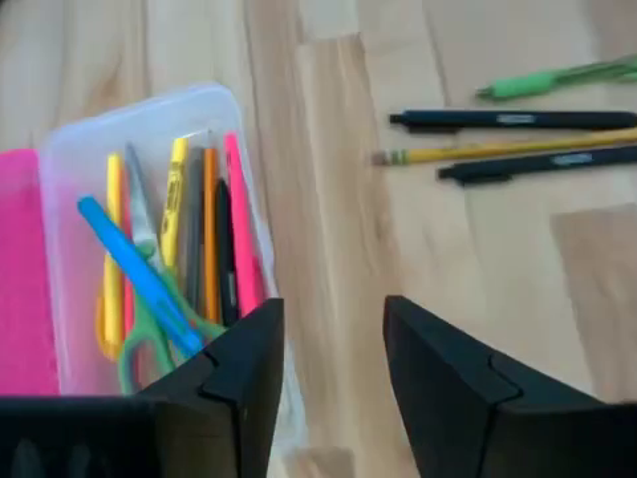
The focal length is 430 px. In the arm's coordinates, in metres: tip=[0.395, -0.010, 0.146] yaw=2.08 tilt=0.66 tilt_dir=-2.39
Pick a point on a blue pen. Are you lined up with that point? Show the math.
Blue pen: at (136, 271)
Going straight down, the gripper lands at: (363, 348)
Offset right in the image ~ -0.128 m
Offset up in the image ~ 0.044 m
Image right, in the arm's axes = (cos(yaw), sin(yaw)) = (cos(2.08), sin(2.08)) = (-0.487, 0.873)
Image up, in the arm's axes = (-sin(yaw), cos(yaw)) = (-0.873, -0.487)
Move = offset right * image right + offset up * image up = -0.128 * (-0.487, 0.873) + 0.044 * (-0.873, -0.487) = (0.024, -0.133) m
New position = tip + move = (0.395, -0.010) + (0.024, -0.133) = (0.419, -0.143) m
Distance to move = sqrt(0.024**2 + (-0.133)**2) = 0.135 m
Lined up (within 0.02 m)? 0.135 >= 0.02, so no
